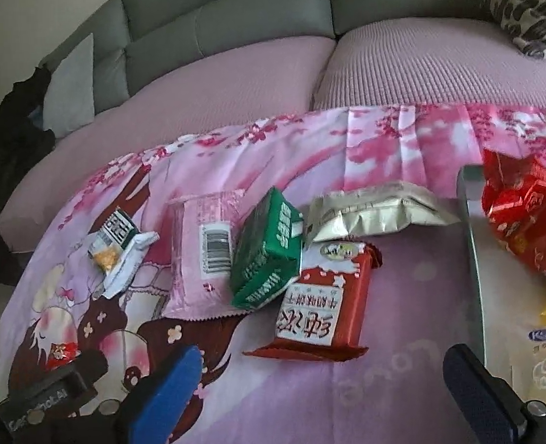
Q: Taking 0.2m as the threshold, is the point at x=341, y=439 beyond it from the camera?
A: nope
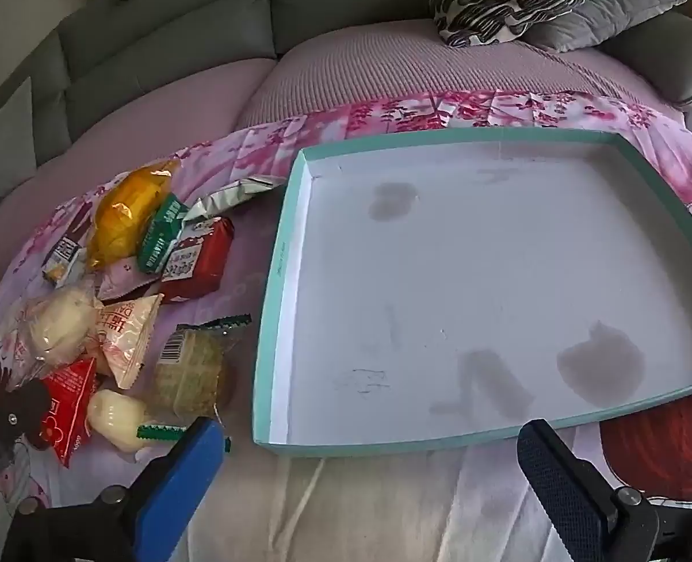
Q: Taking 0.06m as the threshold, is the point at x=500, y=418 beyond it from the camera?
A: yep
